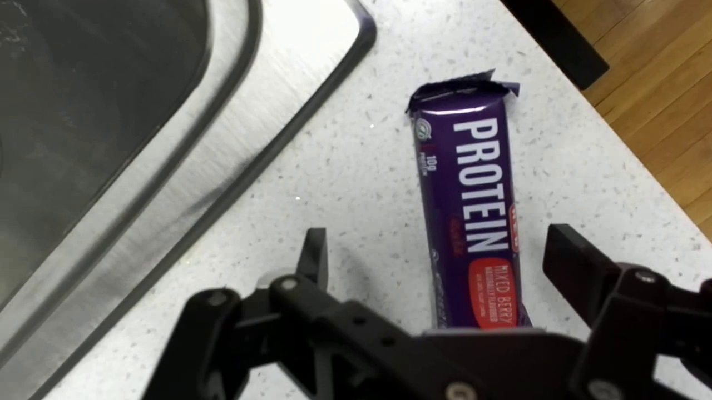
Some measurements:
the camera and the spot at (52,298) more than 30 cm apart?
no

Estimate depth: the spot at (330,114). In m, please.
Approximately 0.186 m.

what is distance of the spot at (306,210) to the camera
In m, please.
Roughly 0.197 m.

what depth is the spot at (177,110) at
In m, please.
Looks like 0.196 m.

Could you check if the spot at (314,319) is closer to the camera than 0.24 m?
yes

